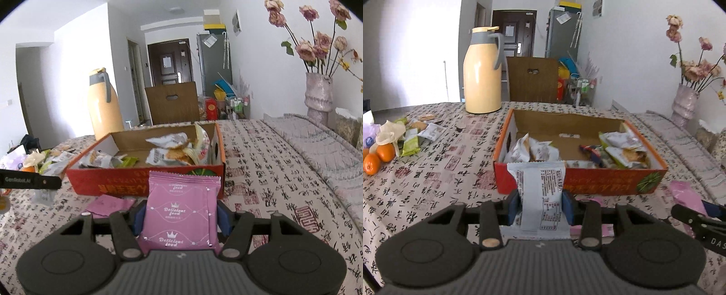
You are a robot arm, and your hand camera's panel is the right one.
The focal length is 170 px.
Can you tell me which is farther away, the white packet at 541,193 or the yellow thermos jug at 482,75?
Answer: yellow thermos jug
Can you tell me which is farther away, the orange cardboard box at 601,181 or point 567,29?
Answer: point 567,29
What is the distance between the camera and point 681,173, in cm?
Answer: 36.6
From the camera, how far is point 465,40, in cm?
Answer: 225.3
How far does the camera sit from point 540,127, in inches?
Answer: 18.0
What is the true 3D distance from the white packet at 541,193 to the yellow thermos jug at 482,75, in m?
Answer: 0.500
